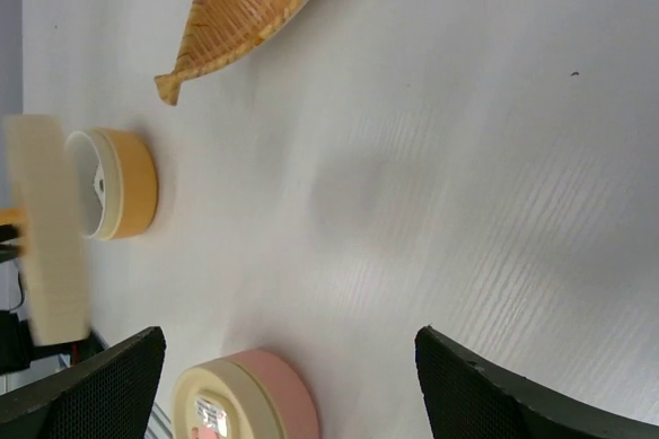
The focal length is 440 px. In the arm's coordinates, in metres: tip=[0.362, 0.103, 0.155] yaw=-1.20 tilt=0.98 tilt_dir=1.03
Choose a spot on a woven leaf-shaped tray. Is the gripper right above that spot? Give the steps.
Woven leaf-shaped tray: at (230, 34)
Where the gripper would land: (455, 282)
Error right in the image ≈ -0.170 m
Error up in the image ≈ 0.167 m
Image right, in the arm's axes = (cos(yaw), sin(yaw)) = (cos(-1.20), sin(-1.20)) = (0.362, -0.932)
Image up, in the arm's axes = (-sin(yaw), cos(yaw)) = (0.932, 0.362)
Move = error right × image right + error up × image up = -0.170 × (0.362, -0.932) + 0.167 × (0.932, 0.362) = (0.094, 0.219) m
New position = tip + move = (0.362, 0.103) + (0.094, 0.219) = (0.456, 0.322) m
Distance to move = √(0.094² + 0.219²) = 0.238 m
Lined up (within 0.02 m)? 0.238 ≥ 0.02, so no
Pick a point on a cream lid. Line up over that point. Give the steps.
Cream lid: at (247, 435)
Where the gripper would land: (455, 282)
Error right in the image ≈ -0.117 m
Error up in the image ≈ -0.116 m
Image right, in the arm's axes = (cos(yaw), sin(yaw)) = (cos(-1.20), sin(-1.20)) = (0.362, -0.932)
Image up, in the arm's axes = (-sin(yaw), cos(yaw)) = (0.932, 0.362)
Move = error right × image right + error up × image up = -0.117 × (0.362, -0.932) + (-0.116) × (0.932, 0.362) = (-0.150, 0.067) m
New position = tip + move = (0.362, 0.103) + (-0.150, 0.067) = (0.212, 0.170) m
Distance to move = √((-0.150)² + 0.067²) = 0.164 m
Already lined up (within 0.02 m)? 0.164 ≥ 0.02, so no
